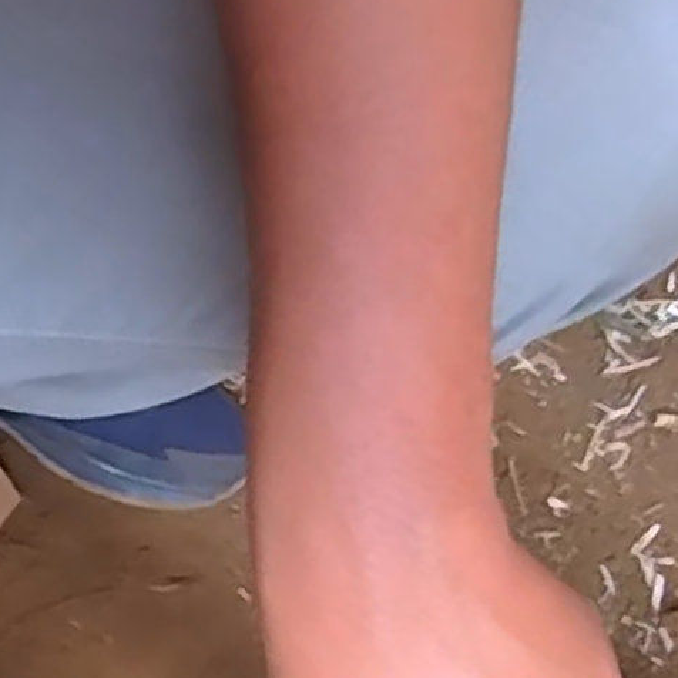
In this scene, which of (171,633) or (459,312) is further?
(171,633)

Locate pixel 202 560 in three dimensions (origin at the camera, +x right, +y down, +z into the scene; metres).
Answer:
(-0.086, 0.139, 0.645)

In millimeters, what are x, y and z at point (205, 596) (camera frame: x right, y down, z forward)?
(-83, 159, 634)

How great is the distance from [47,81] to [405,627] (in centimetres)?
21.7

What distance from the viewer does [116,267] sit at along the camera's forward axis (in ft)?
1.158

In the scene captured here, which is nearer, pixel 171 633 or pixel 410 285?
pixel 410 285

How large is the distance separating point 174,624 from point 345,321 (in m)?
0.450

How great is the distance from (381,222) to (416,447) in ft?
0.158

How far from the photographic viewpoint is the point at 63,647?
1.983 ft

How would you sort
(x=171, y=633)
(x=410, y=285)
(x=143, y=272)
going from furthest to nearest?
(x=171, y=633) → (x=143, y=272) → (x=410, y=285)

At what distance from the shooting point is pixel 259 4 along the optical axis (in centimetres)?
22.0

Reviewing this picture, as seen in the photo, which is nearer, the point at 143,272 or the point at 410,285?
the point at 410,285

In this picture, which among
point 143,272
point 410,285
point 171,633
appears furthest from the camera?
point 171,633

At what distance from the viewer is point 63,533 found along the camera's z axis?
0.636 m

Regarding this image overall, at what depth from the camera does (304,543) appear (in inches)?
8.88

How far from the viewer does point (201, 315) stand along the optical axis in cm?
35.3

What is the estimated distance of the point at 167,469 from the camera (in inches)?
25.26

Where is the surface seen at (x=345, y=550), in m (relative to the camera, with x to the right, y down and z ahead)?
(0.001, 0.045, 0.223)

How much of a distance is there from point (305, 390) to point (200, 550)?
1.481 feet

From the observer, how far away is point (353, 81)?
212 mm

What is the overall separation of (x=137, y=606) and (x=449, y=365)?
0.448 meters

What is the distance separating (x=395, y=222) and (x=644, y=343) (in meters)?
0.608

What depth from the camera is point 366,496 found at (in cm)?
22.2
